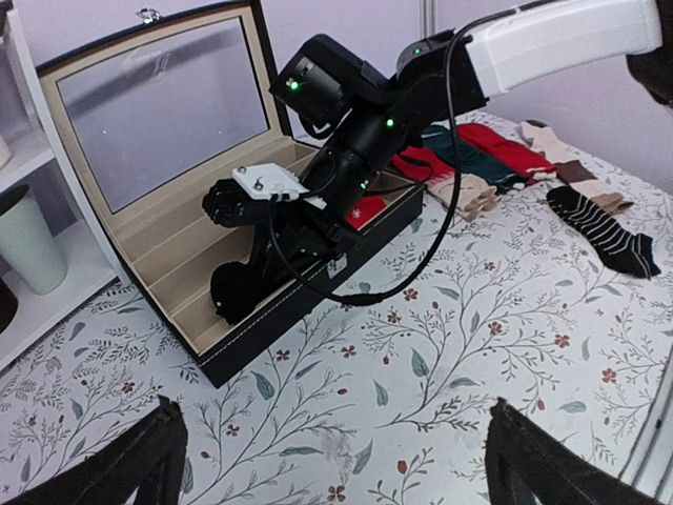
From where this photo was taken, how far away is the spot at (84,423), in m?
0.272 m
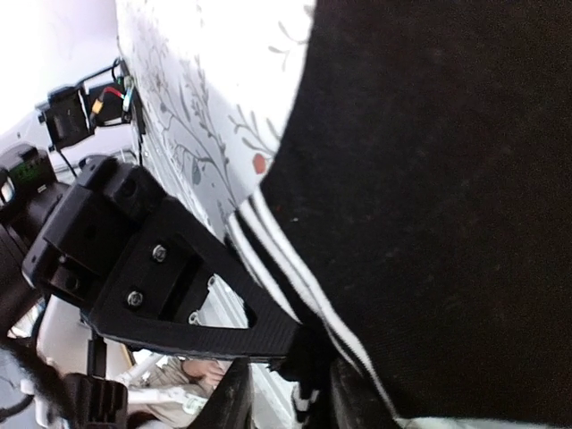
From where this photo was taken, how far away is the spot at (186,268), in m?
0.131 m
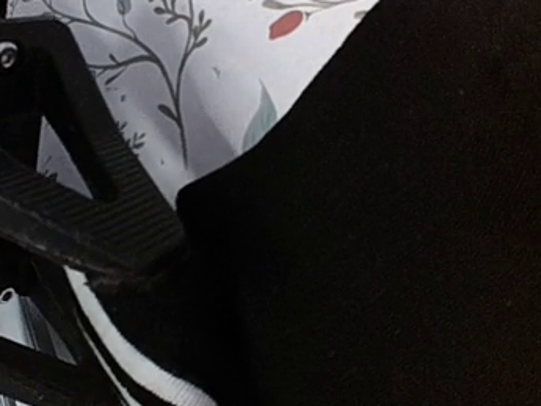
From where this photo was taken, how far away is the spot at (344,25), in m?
0.116 m
